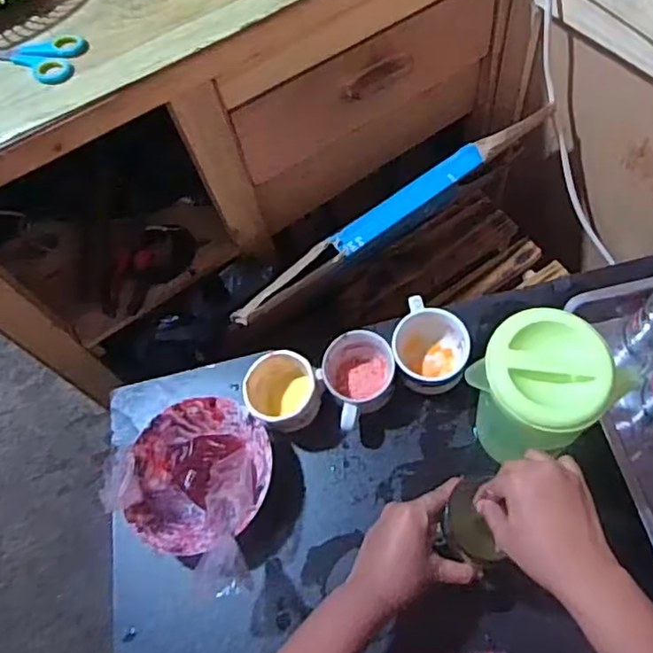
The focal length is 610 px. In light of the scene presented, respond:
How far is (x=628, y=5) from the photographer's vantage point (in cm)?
63.2

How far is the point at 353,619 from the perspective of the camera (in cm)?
52.3

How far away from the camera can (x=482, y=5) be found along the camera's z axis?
30.59 inches

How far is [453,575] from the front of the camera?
0.579m

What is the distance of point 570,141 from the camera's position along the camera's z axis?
87.1 centimetres

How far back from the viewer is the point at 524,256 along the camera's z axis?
0.919 meters

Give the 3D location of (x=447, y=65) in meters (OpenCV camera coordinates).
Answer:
(0.185, -0.395, 0.854)

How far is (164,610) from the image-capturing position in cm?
68.9

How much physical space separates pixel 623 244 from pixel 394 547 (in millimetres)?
628

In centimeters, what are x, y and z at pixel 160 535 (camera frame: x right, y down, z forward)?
(-16.4, 20.7, 67.3)

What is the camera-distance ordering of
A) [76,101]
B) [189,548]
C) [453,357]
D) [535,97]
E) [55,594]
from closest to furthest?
[76,101] → [189,548] → [453,357] → [535,97] → [55,594]

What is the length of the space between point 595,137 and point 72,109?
2.271 feet

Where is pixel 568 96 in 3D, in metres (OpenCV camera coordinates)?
(0.357, -0.339, 0.823)

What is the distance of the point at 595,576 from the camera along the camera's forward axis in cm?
44.1

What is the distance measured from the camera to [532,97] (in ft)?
2.907

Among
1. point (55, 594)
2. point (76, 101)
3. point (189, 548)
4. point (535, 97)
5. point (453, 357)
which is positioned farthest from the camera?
point (55, 594)

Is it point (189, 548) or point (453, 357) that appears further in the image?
point (453, 357)

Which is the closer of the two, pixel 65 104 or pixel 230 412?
pixel 65 104

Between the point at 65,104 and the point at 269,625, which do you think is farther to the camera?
the point at 269,625

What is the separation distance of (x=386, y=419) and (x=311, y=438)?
89 millimetres

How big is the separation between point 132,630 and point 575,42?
2.859 feet

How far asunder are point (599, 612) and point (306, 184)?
2.136 feet

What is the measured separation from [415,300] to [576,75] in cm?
41.2
